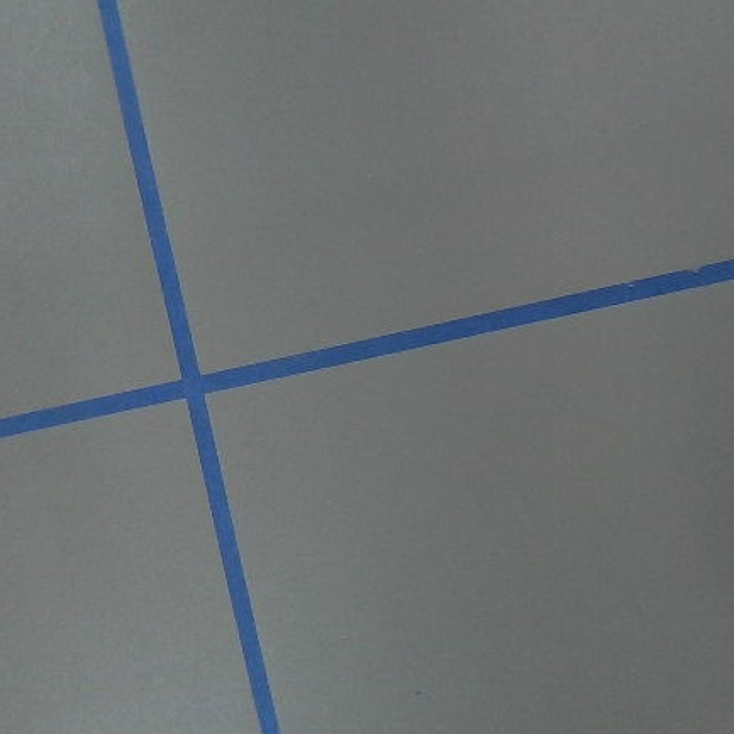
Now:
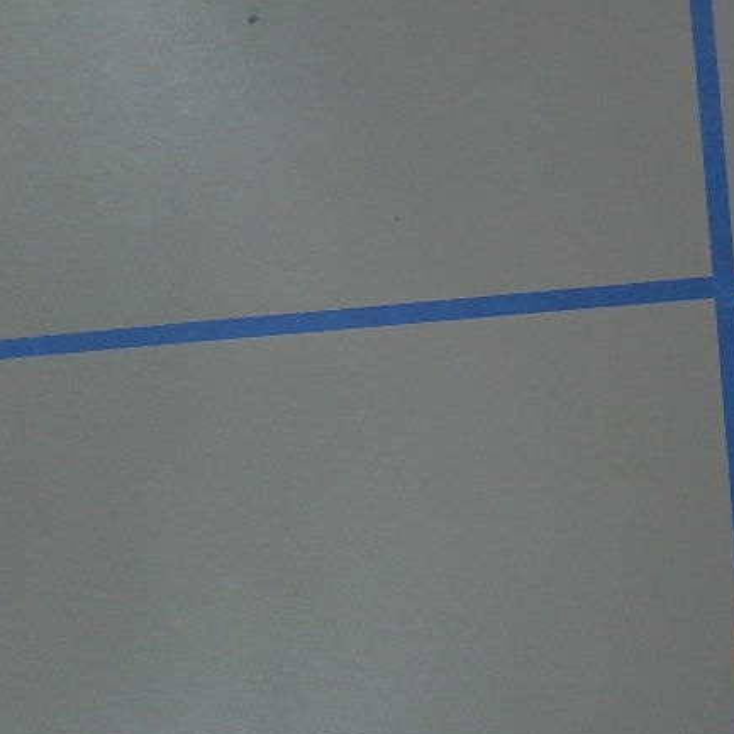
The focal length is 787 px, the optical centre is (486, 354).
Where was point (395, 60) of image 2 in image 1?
out of view
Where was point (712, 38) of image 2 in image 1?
[155, 171]
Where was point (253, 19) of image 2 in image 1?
out of view
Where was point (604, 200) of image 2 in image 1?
[87, 323]
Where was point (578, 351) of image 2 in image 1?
[86, 456]
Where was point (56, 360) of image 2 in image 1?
out of view
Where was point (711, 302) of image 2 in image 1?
[188, 401]
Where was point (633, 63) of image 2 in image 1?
[93, 200]
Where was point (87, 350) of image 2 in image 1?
out of view
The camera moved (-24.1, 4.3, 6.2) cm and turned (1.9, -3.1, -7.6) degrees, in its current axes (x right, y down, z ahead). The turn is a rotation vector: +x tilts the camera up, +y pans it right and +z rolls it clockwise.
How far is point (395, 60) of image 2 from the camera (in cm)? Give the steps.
In image 1: out of view, so can't triangulate
Estimated depth ≈ 37.9 cm
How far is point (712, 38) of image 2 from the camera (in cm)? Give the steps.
In image 1: (155, 171)
Lens distortion: small
Without the rotation = (155, 171) rotated by (-1.9, 3.1, 7.6) degrees = (231, 163)
Disparity in x = 231 - 712 = -481 px
Pixels from centre = 231 - 486 = -255 px
Depth = (focal length * move right - pixels from centre * move ahead) / disparity = (787 * (-24.1) - (-255) * 6.2) / (-481) = (-18966.7 - (-1581)) / (-481) = -17385.7 / (-481) = 36.1 cm
